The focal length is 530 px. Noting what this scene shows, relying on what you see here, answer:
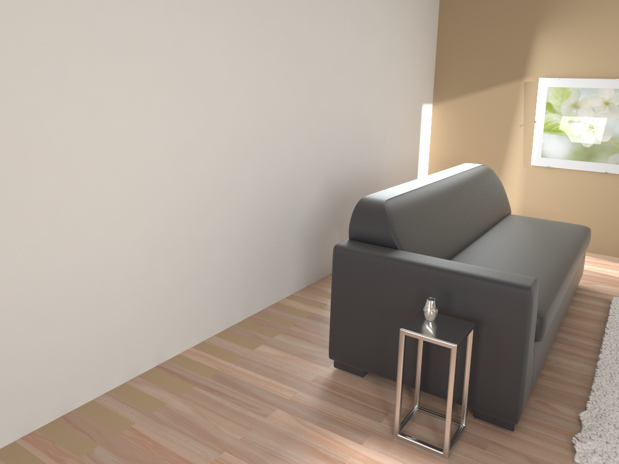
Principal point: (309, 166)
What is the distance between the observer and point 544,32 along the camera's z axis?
486cm

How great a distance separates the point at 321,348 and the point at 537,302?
3.92 ft

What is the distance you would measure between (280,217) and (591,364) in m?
1.92

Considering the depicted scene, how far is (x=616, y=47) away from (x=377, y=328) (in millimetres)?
3593

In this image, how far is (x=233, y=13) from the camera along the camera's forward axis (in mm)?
2839

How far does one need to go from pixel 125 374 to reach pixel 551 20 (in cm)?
448

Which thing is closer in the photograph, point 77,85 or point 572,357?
point 77,85

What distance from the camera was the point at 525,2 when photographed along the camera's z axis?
16.2 ft

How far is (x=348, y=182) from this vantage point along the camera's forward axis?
13.6ft

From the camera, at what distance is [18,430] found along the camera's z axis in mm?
2075

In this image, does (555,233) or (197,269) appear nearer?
(197,269)

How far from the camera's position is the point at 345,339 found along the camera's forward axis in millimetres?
2578

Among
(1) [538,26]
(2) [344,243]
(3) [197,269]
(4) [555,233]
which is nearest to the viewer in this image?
(2) [344,243]

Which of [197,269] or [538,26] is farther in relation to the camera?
[538,26]

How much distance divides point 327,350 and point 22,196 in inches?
67.3

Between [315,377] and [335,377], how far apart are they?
0.10 m

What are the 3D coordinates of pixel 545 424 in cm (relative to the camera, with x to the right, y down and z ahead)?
(101, 111, 229)

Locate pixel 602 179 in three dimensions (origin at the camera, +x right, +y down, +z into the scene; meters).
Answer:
(2.61, 0.12, 4.73)

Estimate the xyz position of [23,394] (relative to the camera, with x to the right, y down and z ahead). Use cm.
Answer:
(-112, 89, 208)

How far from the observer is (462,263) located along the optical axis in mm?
2353

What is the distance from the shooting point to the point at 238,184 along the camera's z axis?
3.03 m

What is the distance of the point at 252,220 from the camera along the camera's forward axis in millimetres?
3181

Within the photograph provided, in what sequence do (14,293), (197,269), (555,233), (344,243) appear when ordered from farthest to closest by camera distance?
(555,233) > (197,269) > (344,243) > (14,293)
